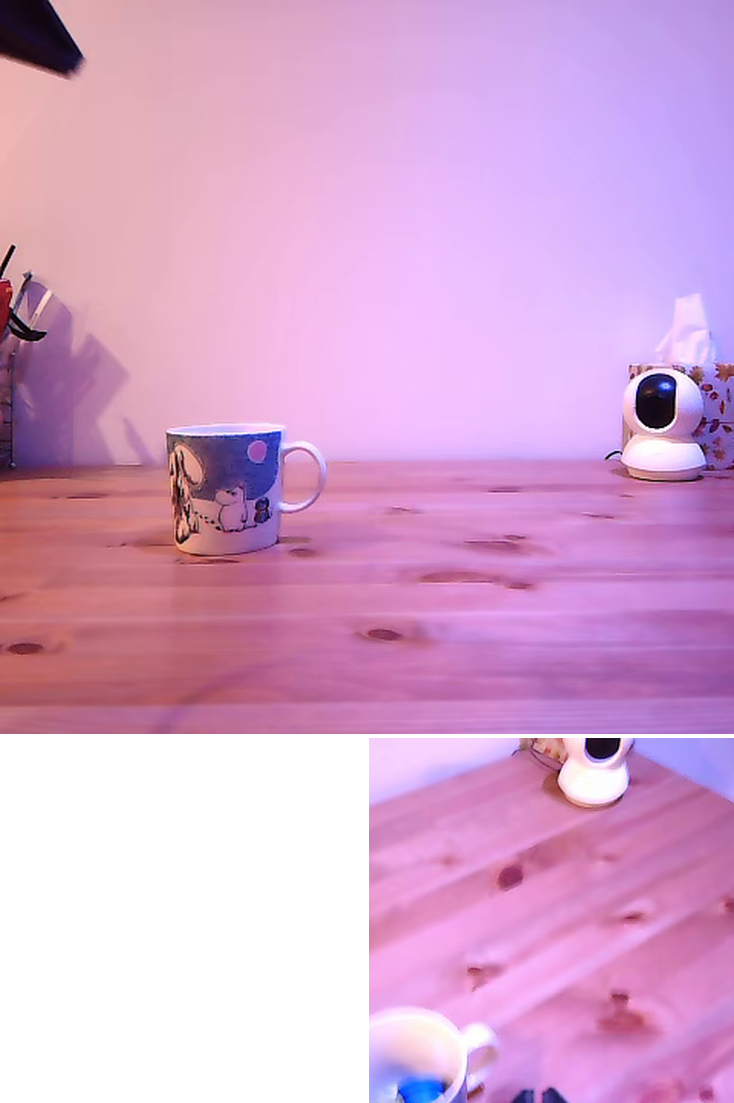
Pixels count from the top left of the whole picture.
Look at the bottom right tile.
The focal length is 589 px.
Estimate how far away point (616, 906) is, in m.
0.590
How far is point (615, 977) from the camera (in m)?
0.523
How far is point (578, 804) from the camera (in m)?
0.716
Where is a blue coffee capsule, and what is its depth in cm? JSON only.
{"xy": [420, 1091], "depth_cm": 40.1}
